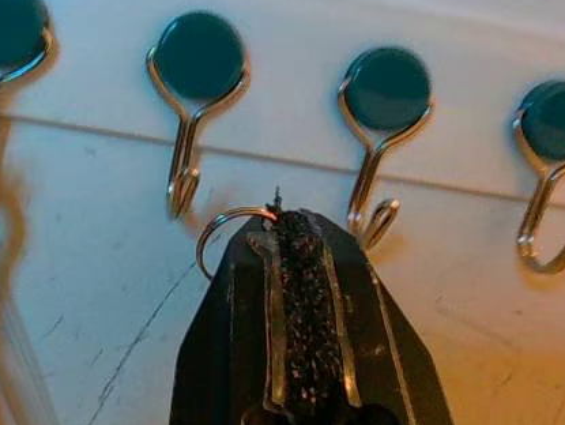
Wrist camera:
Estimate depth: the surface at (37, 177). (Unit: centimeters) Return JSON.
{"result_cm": 11.3}

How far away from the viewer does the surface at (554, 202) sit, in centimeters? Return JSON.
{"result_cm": 13.4}

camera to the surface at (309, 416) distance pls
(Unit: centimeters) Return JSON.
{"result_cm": 7.1}

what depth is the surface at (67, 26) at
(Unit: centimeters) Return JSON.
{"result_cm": 10.9}

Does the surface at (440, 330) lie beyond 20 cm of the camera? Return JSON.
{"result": false}

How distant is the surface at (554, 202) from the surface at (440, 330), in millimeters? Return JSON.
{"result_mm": 40}

